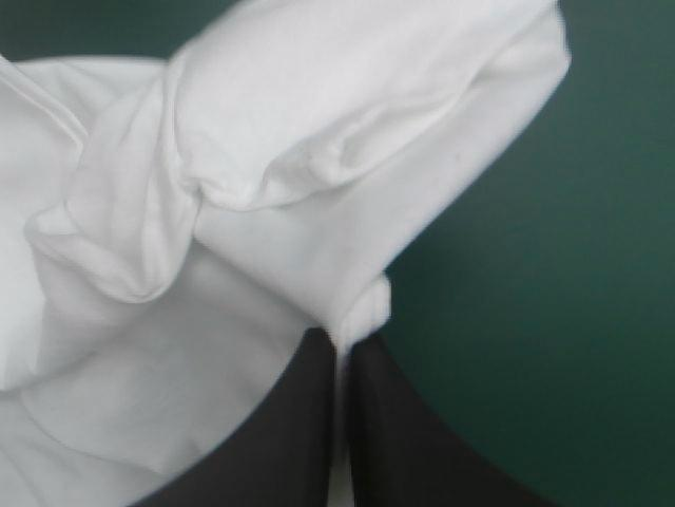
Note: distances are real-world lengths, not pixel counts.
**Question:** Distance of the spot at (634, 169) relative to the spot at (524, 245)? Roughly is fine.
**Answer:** ~0.05 meters.

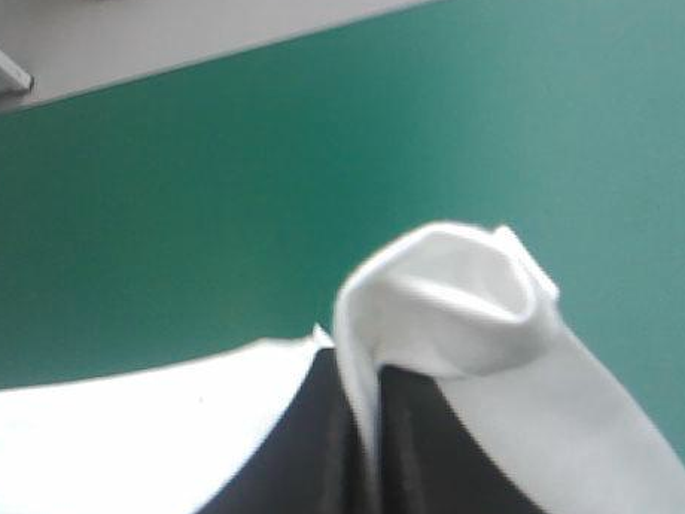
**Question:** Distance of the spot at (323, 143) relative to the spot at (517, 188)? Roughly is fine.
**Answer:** ~0.19 meters.

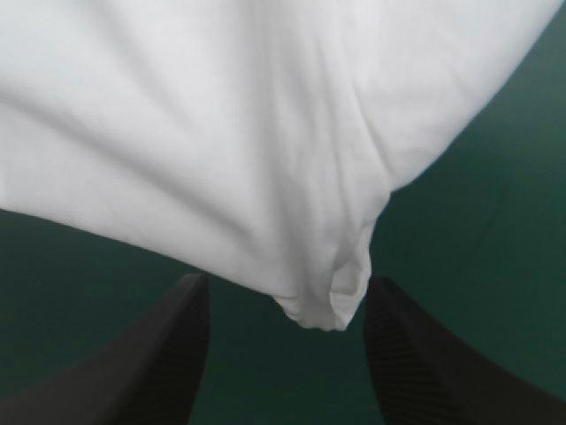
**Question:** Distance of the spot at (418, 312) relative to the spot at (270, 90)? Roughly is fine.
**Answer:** ~0.08 meters.

